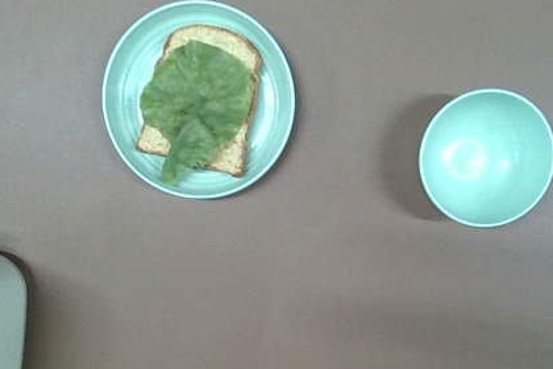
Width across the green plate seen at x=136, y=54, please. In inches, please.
7.8 in.

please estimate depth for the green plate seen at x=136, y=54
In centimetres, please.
53.3 cm.

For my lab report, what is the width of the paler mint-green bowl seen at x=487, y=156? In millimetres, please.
132 mm.

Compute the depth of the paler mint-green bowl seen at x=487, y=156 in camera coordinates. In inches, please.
21.5 in.

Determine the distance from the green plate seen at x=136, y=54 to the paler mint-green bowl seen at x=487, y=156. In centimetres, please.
38.8 cm.

